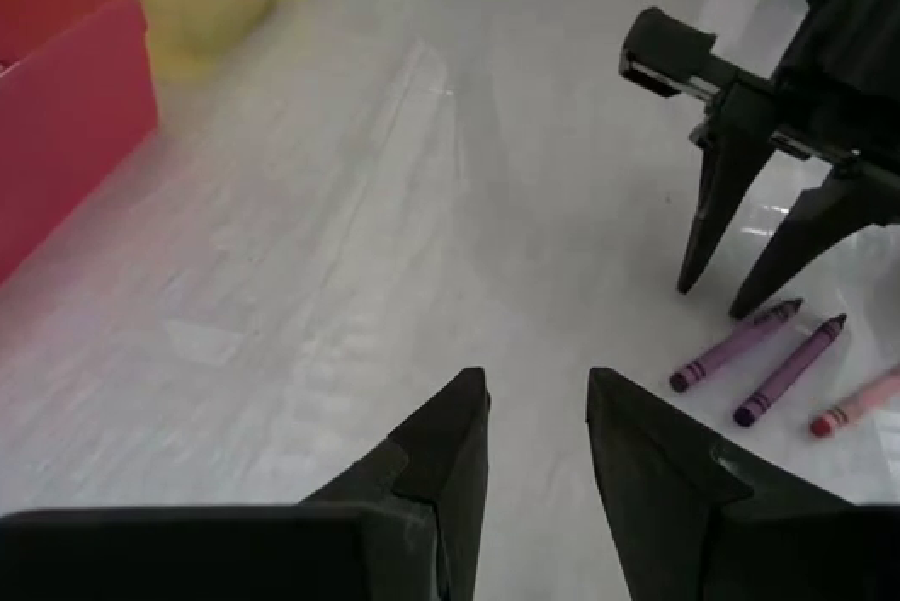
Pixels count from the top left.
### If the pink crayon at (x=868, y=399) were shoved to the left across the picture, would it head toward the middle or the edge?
The middle

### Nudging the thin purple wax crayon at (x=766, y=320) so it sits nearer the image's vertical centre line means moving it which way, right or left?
Left

